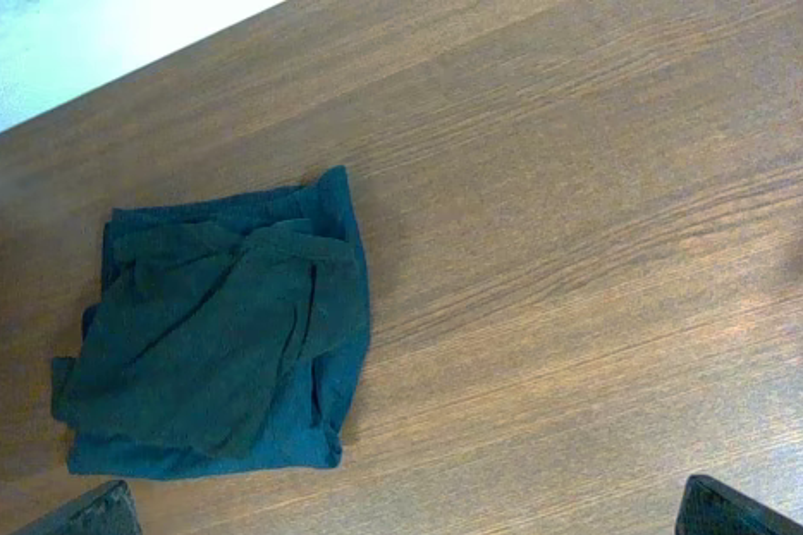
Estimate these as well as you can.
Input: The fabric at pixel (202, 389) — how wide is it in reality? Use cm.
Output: 23.7 centimeters
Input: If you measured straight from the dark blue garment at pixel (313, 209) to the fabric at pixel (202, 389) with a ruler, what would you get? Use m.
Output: 0.191 meters
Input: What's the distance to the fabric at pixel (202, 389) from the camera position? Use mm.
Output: 442 millimeters
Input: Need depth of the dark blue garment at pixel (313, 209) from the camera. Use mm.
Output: 520 millimeters
